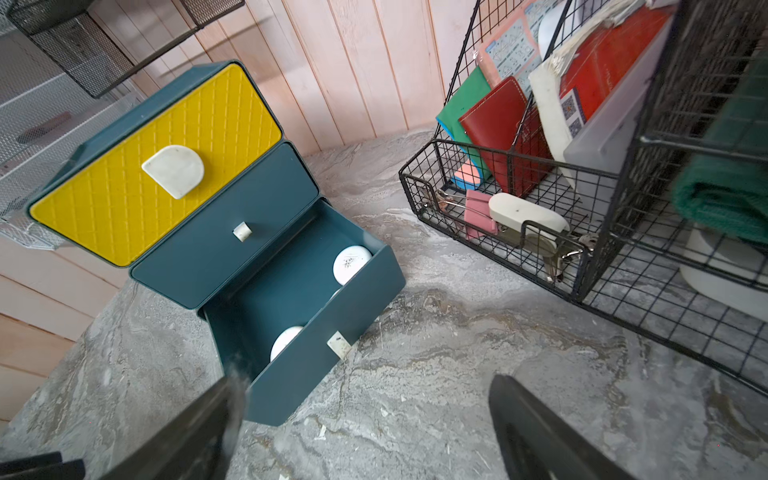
1. Forward gap along the gripper's axis between gripper tips and the drawer at (278, 295)? Measure in meters. Round it.
0.23
2. Should the hand be moved left or right to match up with the drawer at (278, 295)?
left
